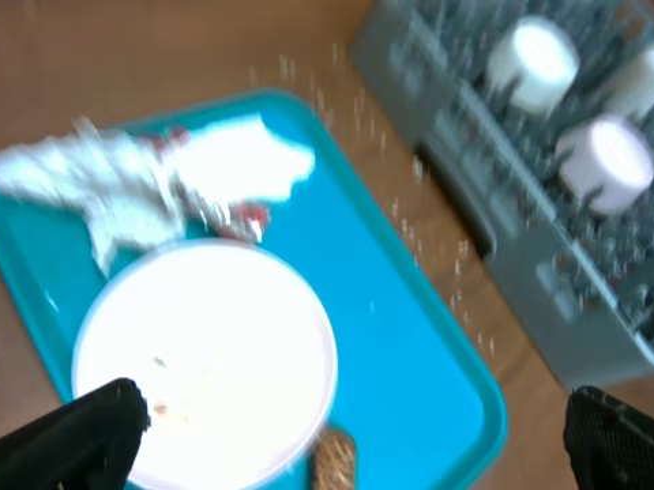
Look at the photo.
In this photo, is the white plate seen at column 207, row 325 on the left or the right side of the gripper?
left
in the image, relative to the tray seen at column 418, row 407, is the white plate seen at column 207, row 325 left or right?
left
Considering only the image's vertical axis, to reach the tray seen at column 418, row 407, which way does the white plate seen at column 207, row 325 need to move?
down
